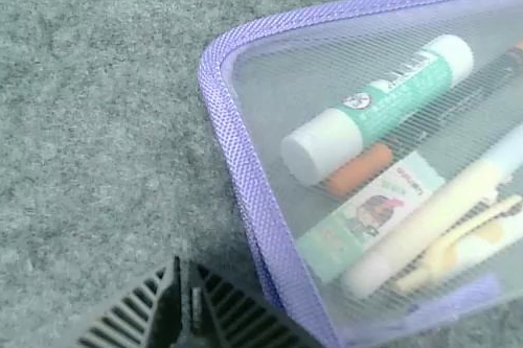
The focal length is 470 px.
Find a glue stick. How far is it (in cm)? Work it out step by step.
Location: (377, 106)
Endpoints: (364, 86), (392, 127)
Apparent span = sqrt((392 - 364)**2 + (127 - 86)**2) = 50 px
Physical span ~ 2.0 cm
Distance = focal length * physical span / apparent span = 470 * 2.0 / 50 = 18.8 cm
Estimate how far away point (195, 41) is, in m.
0.193
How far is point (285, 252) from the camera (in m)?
0.142
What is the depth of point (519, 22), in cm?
21.1
